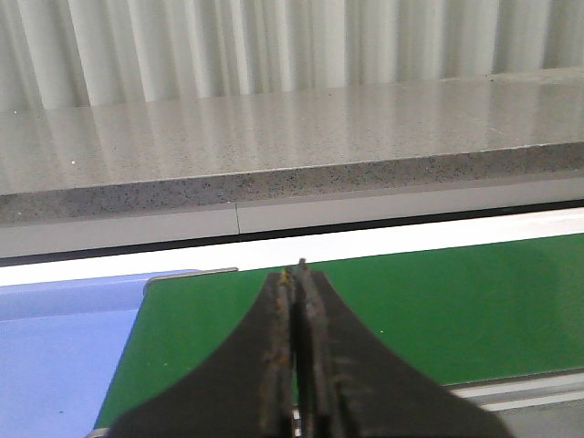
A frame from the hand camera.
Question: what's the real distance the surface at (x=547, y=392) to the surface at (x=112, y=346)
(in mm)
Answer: approx. 338 mm

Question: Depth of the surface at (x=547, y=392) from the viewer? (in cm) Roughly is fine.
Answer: approx. 26 cm

